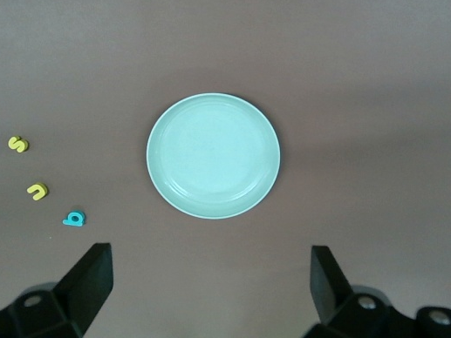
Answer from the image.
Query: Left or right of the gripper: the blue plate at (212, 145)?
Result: Left.
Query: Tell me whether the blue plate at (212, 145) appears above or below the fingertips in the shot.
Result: In the shot, the blue plate at (212, 145) is above the fingertips.
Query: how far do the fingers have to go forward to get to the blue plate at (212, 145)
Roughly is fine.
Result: About 36 cm, forward only.
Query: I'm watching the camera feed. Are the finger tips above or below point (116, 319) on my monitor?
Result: In the picture, the finger tips are above point (116, 319).
